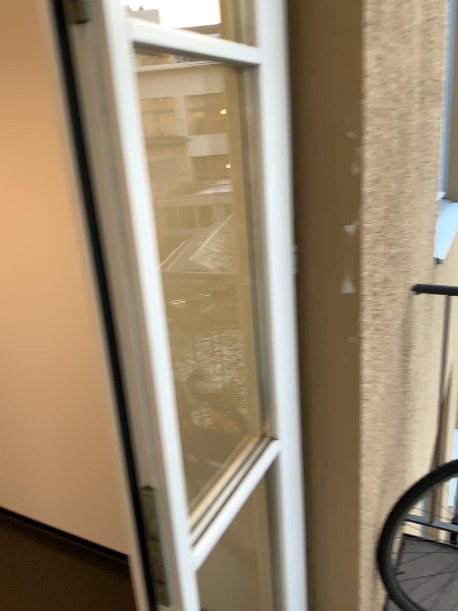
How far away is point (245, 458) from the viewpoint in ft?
3.46

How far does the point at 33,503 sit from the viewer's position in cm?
224

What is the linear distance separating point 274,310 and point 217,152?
44cm

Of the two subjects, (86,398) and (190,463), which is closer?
(190,463)

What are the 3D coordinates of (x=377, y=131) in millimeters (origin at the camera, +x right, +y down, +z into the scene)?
(322, -362, 1095)

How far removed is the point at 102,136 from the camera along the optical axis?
60 cm

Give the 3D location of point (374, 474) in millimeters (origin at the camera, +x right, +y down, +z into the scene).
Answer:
(398, 478, 1376)

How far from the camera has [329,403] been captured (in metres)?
1.24

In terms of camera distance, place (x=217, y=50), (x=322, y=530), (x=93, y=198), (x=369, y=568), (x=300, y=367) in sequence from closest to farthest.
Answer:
(x=93, y=198) < (x=217, y=50) < (x=300, y=367) < (x=322, y=530) < (x=369, y=568)

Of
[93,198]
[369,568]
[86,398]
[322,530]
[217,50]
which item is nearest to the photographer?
[93,198]

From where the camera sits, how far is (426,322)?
2.31 m

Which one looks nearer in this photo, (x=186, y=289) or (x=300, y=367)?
(x=300, y=367)

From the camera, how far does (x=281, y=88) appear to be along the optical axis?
988 millimetres

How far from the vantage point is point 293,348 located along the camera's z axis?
117 cm

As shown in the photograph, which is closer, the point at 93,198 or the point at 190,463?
the point at 93,198

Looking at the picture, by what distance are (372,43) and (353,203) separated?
1.05 feet

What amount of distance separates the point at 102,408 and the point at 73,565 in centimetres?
75

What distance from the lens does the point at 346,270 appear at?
3.65ft

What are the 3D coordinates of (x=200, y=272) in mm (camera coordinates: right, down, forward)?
(-76, -74, 1399)

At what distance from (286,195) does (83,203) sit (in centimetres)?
52

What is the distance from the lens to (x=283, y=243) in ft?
3.46

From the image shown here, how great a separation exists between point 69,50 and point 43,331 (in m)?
1.42

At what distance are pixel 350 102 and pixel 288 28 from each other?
0.20m
